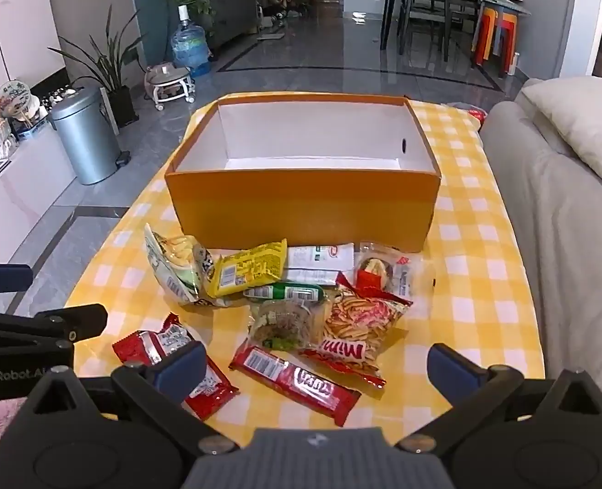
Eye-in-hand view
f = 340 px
What's the front-to-back distance from the surface at (523, 437) to the surface at (87, 166), relative to the camera? No need to be exact.
Answer:
~1235 millimeters.
Who's farther from the camera here, the surface at (185, 101) or the surface at (281, 60)?
Answer:
The surface at (281, 60).
What's the as-the-crow-flies distance from the surface at (523, 437) to the surface at (185, 101)? No need to be exact.
Answer:
~2210 millimeters.
Find the distance between the surface at (201, 132) and the camera. No need to be exact.
Answer:
~444 millimeters.
Which would the camera see as farther away: the surface at (554, 242) or the surface at (267, 315)?
Answer:
The surface at (554, 242).
